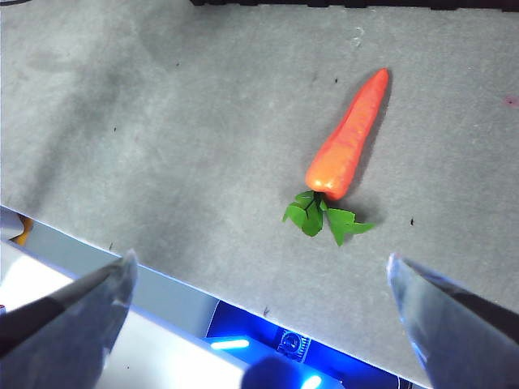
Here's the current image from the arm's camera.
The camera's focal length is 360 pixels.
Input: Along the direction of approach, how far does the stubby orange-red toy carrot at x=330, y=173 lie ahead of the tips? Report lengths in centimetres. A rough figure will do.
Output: Around 20 centimetres.
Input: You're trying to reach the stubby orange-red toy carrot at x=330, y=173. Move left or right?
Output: Right.
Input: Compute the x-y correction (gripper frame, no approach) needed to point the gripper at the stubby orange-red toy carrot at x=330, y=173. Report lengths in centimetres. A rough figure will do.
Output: Right by 6 centimetres, down by 3 centimetres.
